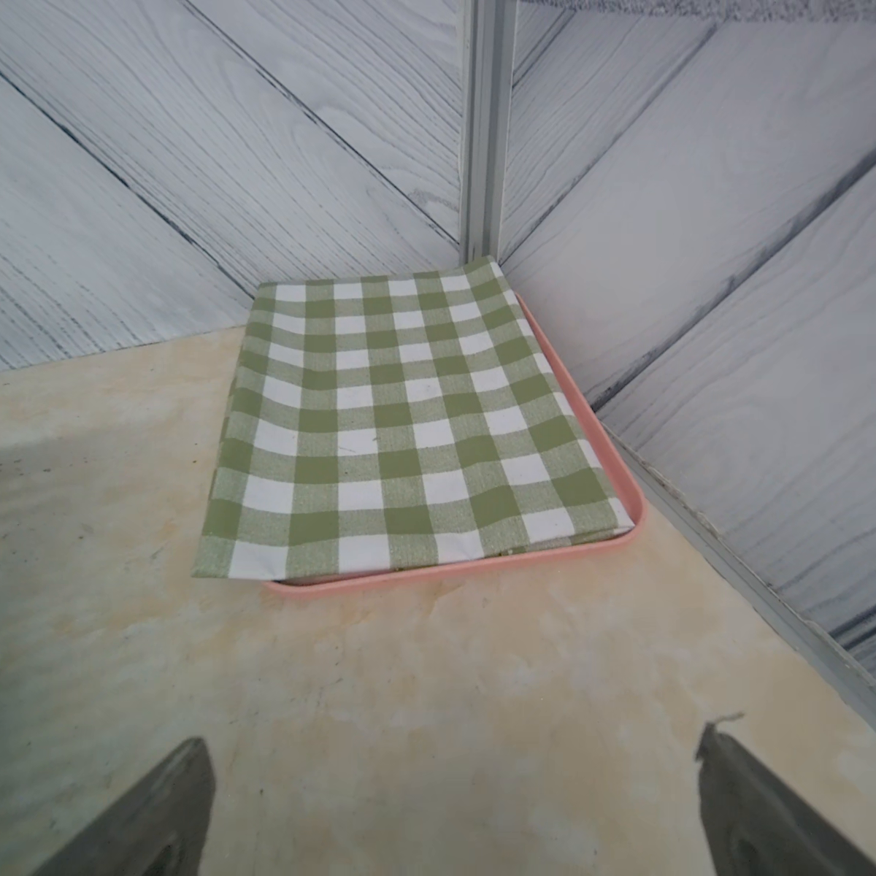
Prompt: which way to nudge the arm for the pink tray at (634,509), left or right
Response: Right

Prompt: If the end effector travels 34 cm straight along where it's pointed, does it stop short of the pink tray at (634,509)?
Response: No

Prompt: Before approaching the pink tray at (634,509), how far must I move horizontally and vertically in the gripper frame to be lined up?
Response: 9.4 cm to the right, 5.5 cm down

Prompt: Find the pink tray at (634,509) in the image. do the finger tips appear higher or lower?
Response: Lower

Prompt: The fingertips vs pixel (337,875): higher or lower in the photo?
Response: Higher

